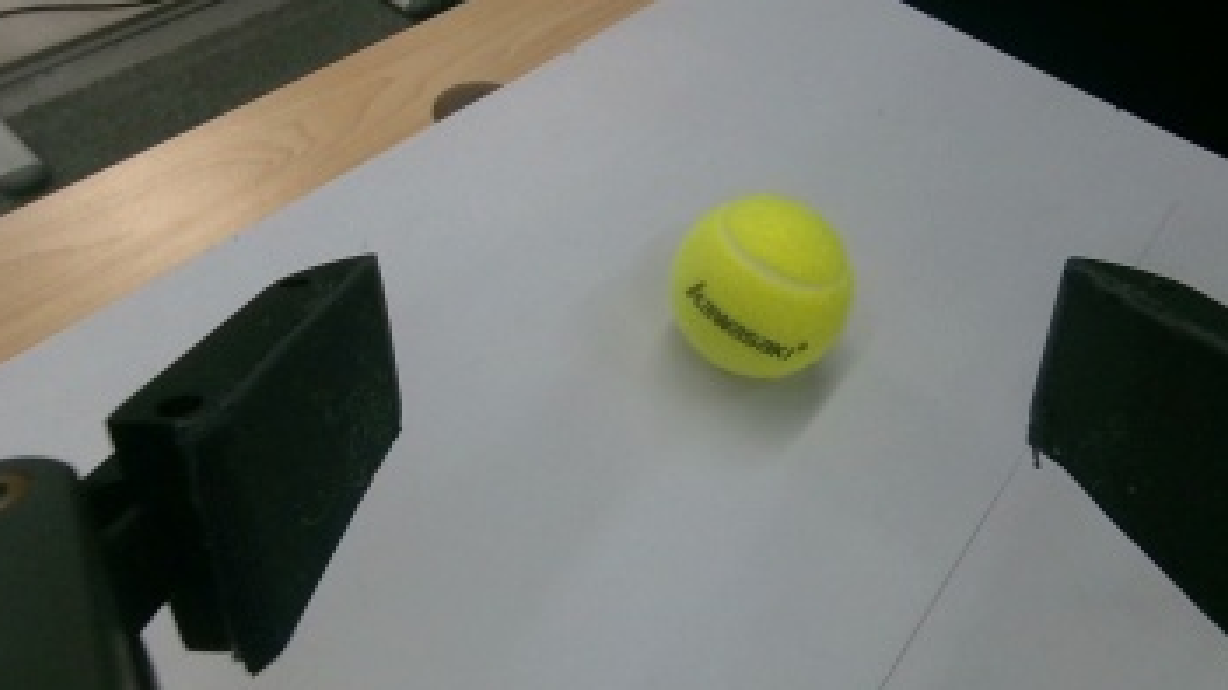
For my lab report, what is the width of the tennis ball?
6.2 centimeters
